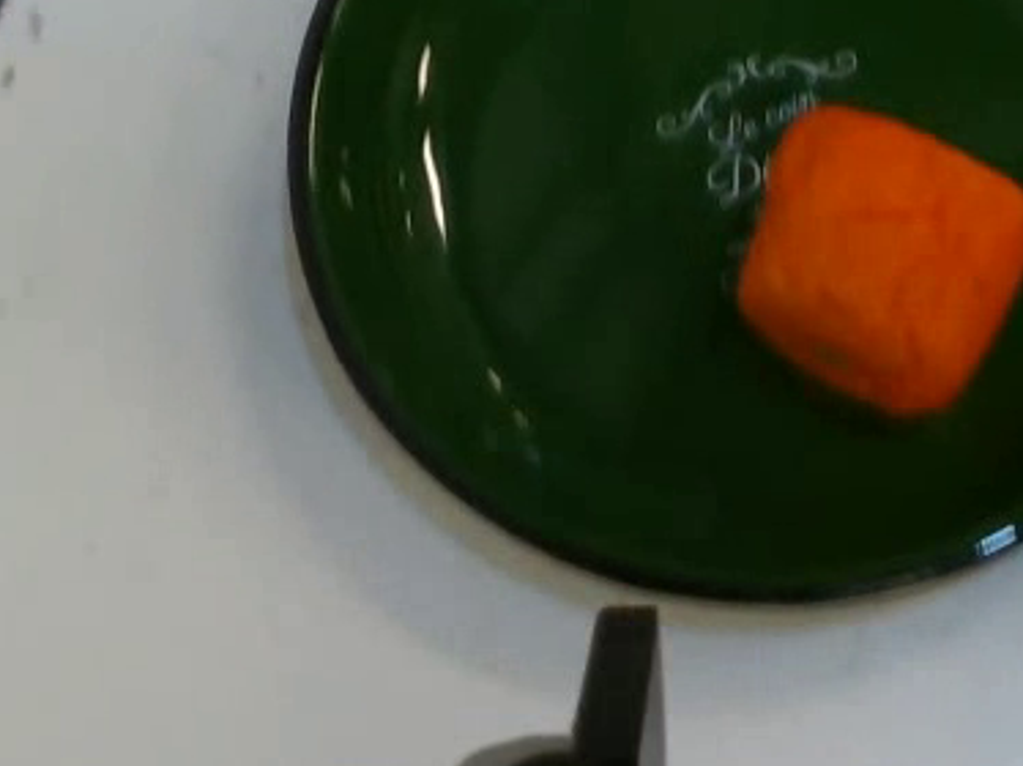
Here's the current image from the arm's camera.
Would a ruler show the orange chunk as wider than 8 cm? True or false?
False

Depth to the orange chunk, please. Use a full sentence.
The picture puts the orange chunk at a depth of 35 cm.

